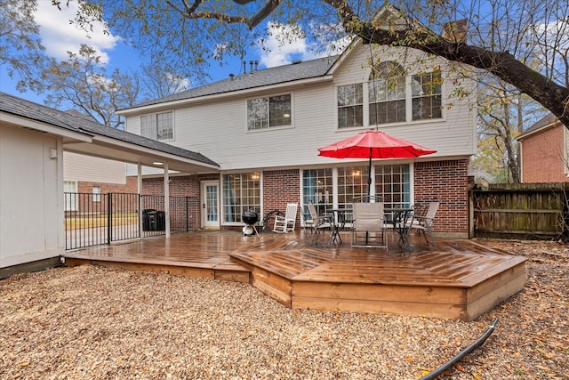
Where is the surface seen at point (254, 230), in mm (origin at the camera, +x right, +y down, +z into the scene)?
(-953, 1308, 8867)

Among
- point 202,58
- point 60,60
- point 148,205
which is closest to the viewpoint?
point 202,58

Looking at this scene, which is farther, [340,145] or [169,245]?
[169,245]

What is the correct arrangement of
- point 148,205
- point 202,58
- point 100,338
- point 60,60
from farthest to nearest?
point 60,60 → point 148,205 → point 202,58 → point 100,338

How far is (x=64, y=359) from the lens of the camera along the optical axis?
2490 millimetres

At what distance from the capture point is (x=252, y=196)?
10.1 m

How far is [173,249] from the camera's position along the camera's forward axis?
620 centimetres

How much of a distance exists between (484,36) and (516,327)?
494 cm

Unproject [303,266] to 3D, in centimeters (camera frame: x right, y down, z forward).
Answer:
(27, 109, 397)

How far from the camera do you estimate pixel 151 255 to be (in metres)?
5.57

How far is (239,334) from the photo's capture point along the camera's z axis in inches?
114

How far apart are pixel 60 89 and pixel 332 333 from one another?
25690 millimetres

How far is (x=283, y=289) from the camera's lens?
360cm

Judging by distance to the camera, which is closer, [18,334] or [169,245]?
[18,334]

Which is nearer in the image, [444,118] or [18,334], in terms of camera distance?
[18,334]

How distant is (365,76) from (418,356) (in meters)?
7.88

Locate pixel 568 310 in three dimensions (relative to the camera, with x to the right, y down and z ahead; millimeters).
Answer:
(3434, 1451, 3352)

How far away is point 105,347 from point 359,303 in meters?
2.68

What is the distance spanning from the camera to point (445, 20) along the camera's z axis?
5.16 meters

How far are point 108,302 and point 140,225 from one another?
4608 millimetres

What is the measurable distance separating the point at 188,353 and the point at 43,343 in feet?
5.02

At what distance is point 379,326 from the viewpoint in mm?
2982

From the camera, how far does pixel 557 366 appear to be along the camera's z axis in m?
2.32
